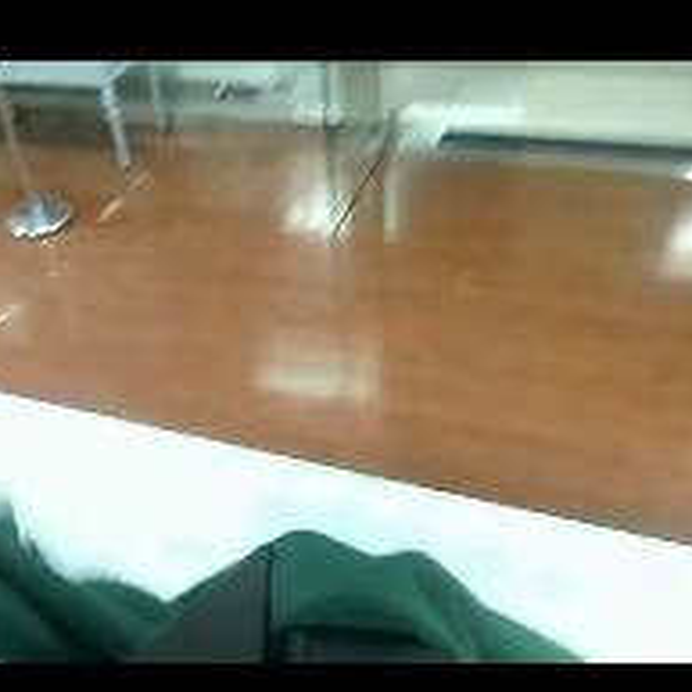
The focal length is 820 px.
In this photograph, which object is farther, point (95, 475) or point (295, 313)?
point (295, 313)

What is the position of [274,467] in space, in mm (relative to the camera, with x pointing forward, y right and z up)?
(949, -83, -142)

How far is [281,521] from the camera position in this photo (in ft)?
2.910

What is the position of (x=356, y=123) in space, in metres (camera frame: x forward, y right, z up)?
(2.446, 0.028, 0.641)

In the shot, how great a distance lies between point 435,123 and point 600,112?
440mm

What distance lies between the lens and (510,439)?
1.370 m

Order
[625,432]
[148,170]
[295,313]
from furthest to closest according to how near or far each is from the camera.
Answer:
[148,170] → [295,313] → [625,432]

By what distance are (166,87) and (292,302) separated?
1.209 m

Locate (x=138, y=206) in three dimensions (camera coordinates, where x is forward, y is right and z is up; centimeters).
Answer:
(218.5, -55.4, 37.3)

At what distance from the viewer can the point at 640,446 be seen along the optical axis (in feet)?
4.343

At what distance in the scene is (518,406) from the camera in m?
1.435

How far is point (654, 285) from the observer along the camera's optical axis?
5.508 ft

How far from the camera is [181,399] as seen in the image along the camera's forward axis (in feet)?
5.036

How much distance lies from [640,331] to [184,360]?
86.6 cm

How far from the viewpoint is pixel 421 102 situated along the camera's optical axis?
232.4 centimetres

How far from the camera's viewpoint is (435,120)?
91.44 inches

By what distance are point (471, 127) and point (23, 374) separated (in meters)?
1.348

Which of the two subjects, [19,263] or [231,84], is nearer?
[19,263]

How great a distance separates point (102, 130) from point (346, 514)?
2019 millimetres

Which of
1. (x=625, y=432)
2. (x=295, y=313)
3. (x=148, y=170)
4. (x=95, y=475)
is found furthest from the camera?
(x=148, y=170)

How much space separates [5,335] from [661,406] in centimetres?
131.4

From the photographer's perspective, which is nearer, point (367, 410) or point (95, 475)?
point (95, 475)

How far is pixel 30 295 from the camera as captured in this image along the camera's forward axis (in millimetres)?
1874
